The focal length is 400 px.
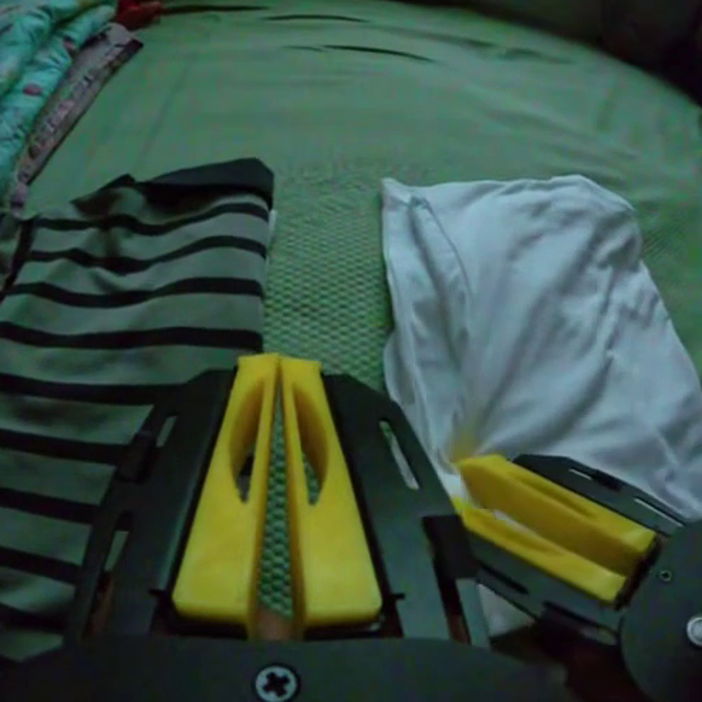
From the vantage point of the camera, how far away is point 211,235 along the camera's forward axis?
238mm

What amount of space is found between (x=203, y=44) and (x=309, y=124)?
35.2cm

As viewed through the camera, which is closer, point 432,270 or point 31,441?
point 31,441

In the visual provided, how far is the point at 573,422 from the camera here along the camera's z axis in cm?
25.3

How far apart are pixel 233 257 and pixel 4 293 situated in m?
0.165

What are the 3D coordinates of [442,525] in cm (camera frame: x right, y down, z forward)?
(2.0, 3.5, 7.6)

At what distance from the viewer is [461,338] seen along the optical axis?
25.6 centimetres

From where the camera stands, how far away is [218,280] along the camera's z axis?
22.2 centimetres

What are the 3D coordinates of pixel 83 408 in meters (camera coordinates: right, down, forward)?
(-0.144, 0.029, 0.183)

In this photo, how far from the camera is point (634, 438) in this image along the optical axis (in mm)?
251

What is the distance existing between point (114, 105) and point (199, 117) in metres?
0.147

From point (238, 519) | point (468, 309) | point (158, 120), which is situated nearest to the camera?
point (238, 519)

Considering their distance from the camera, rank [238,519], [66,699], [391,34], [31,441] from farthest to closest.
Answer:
[391,34] > [31,441] > [238,519] > [66,699]

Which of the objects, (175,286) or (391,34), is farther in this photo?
(391,34)

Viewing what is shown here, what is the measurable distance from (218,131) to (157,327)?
0.925 feet

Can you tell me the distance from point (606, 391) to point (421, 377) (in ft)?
0.499

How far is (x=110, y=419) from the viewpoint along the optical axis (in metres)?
0.184

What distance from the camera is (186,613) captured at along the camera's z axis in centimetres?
5.4

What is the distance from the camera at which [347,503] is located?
0.255 feet

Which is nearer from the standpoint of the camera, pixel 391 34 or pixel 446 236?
pixel 446 236

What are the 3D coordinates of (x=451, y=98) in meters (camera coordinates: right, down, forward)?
(0.140, -0.327, 0.464)

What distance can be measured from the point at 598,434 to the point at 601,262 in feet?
0.503

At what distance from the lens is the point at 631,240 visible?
0.336 m
